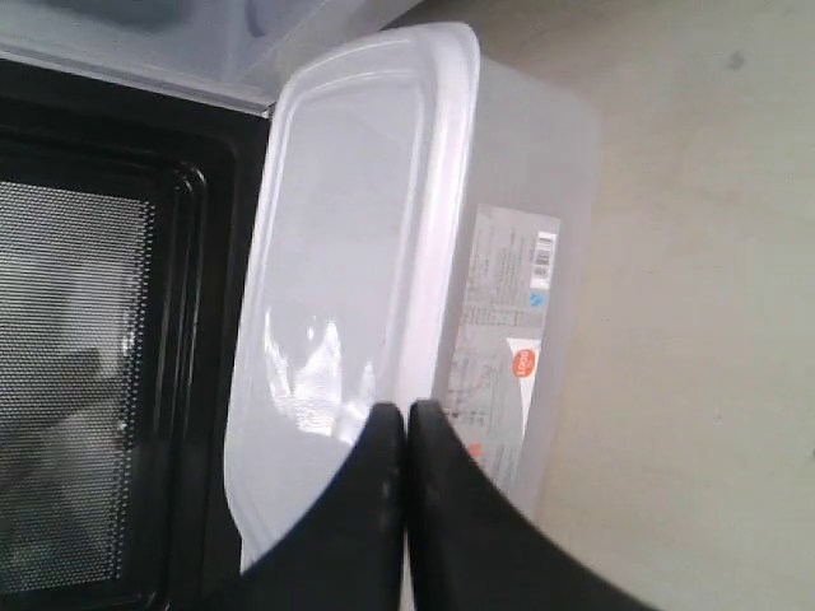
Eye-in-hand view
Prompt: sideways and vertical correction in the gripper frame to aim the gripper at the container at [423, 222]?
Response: You'd move 0.6cm to the right and 3.0cm up.

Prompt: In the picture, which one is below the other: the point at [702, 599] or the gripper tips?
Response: The point at [702, 599] appears below the gripper tips in the picture.

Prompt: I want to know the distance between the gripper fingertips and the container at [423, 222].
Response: My estimate: 6.1cm.

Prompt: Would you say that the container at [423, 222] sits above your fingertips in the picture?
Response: Yes.

